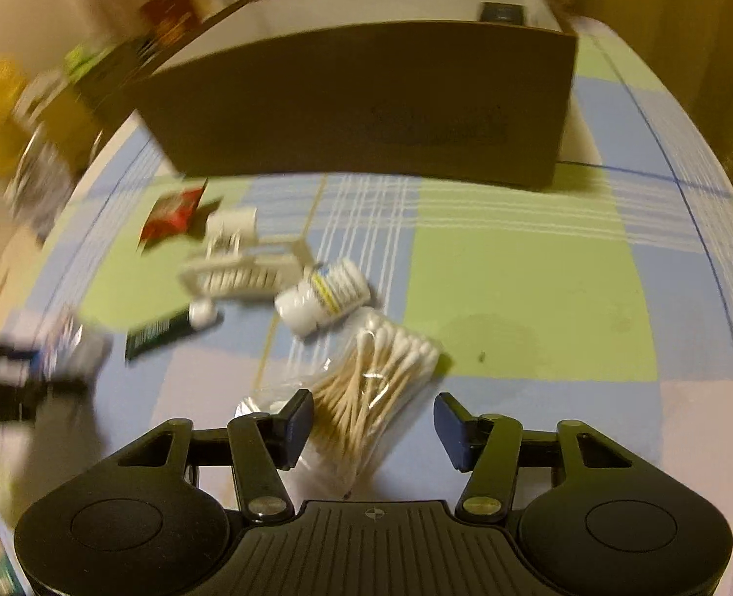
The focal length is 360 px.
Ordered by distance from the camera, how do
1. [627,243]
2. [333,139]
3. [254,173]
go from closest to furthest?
[627,243], [333,139], [254,173]

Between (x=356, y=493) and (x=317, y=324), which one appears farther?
(x=317, y=324)

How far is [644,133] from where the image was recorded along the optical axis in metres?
0.245

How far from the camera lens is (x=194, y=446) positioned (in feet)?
0.261

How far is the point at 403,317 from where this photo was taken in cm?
19.7

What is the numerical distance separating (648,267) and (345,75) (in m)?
0.222

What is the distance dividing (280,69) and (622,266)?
0.245 meters

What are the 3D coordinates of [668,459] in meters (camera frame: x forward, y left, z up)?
(0.124, -0.154, -0.080)

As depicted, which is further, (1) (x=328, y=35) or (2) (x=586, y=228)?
(2) (x=586, y=228)

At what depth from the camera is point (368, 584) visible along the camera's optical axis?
1.52 inches

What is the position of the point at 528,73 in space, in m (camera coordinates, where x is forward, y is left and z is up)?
(0.156, -0.086, 0.122)

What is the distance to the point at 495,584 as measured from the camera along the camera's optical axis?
3.7 cm

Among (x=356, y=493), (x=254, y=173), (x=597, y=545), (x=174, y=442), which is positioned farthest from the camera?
(x=254, y=173)

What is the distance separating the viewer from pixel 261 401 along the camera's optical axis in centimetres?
17.6

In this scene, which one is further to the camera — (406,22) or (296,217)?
(296,217)

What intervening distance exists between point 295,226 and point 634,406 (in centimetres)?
24.0

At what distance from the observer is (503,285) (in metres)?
0.196

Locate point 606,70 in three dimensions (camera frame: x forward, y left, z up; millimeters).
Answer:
(307, -286, 279)

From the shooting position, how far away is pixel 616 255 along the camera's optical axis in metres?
0.192

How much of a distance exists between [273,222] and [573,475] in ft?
0.803

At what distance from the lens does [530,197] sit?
22.6cm

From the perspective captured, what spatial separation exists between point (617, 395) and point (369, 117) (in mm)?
218

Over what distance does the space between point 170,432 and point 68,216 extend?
46.6 centimetres
